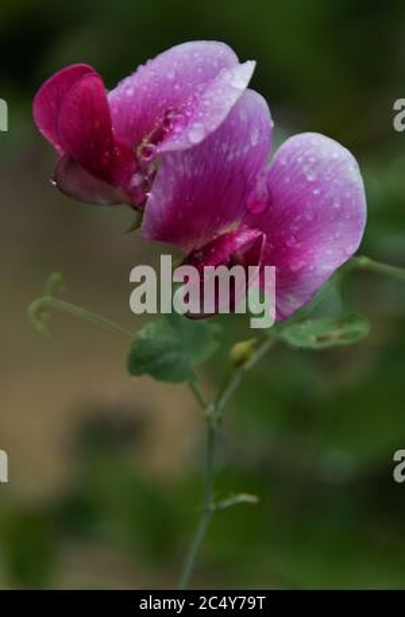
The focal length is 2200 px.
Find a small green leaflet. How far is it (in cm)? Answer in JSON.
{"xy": [172, 347], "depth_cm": 34.9}
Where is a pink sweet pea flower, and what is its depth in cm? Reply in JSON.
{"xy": [261, 204], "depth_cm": 31.3}
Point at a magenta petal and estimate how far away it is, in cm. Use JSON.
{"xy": [309, 216], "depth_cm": 30.8}
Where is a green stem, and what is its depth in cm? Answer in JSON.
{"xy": [211, 455], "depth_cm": 34.1}
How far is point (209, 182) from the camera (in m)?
0.308
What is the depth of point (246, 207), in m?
0.313
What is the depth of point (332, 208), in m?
0.306
